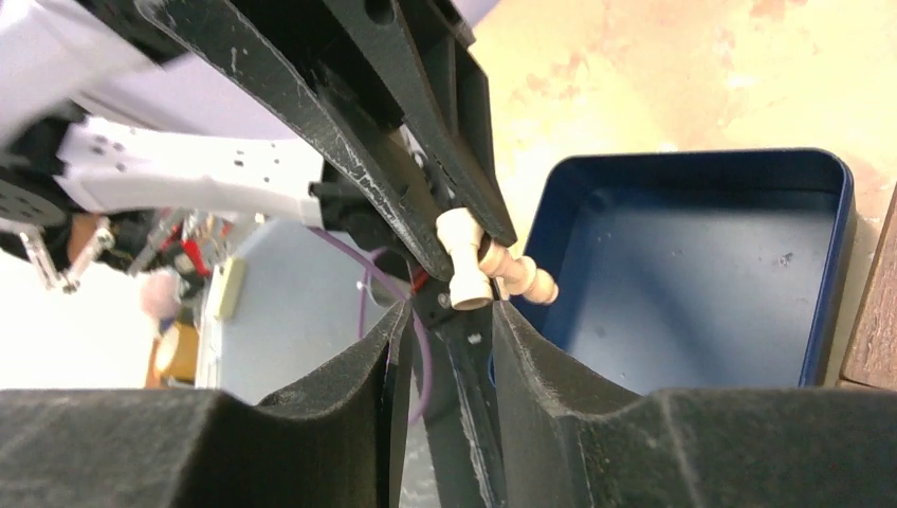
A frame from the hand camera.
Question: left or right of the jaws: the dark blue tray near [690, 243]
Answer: right

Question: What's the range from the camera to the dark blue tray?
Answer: roughly 0.32 m

